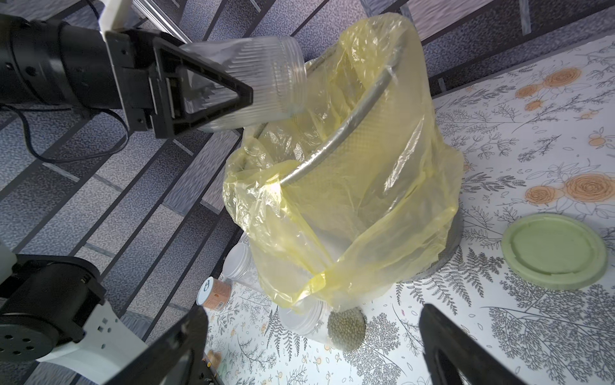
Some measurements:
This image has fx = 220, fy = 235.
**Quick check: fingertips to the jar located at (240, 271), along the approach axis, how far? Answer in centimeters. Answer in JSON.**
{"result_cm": 18.7}

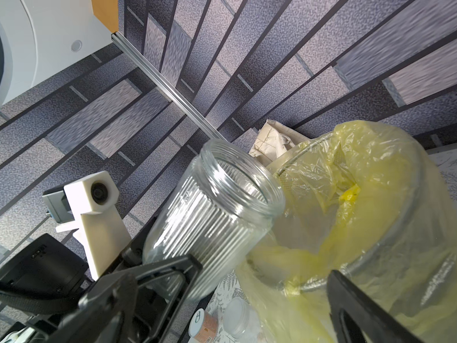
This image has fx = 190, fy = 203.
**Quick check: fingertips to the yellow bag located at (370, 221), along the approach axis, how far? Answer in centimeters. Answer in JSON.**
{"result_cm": 7.1}

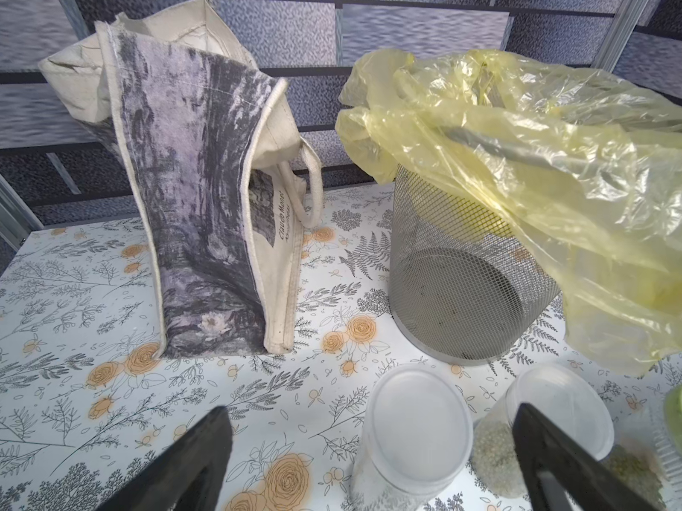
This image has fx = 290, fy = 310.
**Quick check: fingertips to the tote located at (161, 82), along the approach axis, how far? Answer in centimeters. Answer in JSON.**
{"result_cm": 21.4}

